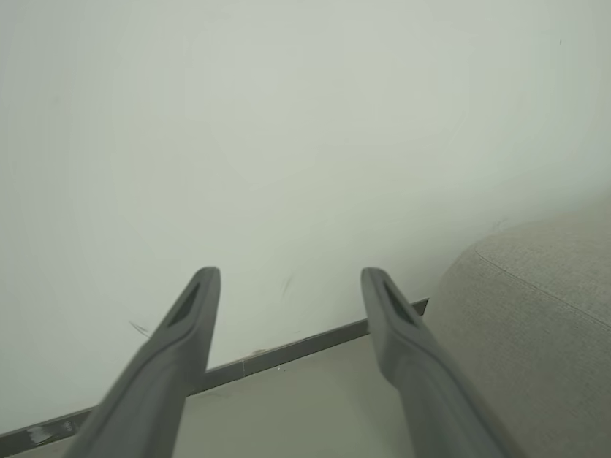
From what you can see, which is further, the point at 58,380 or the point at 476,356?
the point at 58,380

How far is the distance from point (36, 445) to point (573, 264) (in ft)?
2.920

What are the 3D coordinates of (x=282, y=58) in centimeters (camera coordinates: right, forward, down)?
(-3.4, 54.4, -25.4)

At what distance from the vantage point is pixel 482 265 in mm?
497

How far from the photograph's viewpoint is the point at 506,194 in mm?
890

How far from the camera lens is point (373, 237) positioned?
0.761 m

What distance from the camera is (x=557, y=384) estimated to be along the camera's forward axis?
38.5 cm

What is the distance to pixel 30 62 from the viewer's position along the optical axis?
0.419 m

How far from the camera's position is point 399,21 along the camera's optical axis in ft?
1.958

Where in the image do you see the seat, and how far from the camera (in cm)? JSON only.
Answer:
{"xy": [598, 326], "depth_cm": 36.6}

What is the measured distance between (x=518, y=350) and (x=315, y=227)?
15.13 inches

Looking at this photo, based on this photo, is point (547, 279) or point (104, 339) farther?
point (104, 339)

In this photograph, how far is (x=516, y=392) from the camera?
1.409 ft

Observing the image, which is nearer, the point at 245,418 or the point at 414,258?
the point at 245,418

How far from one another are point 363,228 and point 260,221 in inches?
8.90

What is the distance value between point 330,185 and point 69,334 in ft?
1.673

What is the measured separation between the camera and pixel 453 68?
675 mm

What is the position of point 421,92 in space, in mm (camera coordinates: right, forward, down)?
(210, 667, -248)
